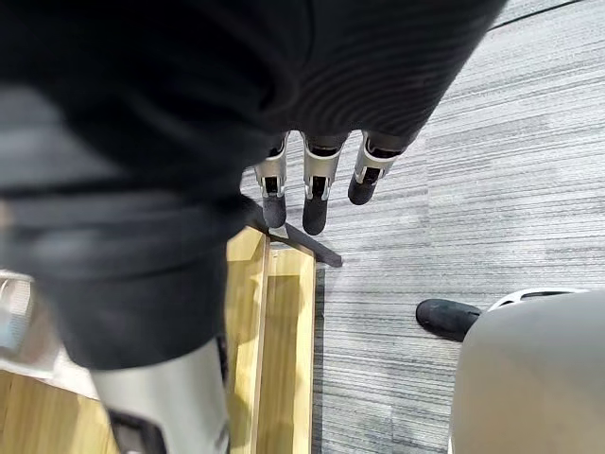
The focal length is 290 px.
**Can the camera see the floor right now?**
Yes

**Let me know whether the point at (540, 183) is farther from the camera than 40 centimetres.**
Yes

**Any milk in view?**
No

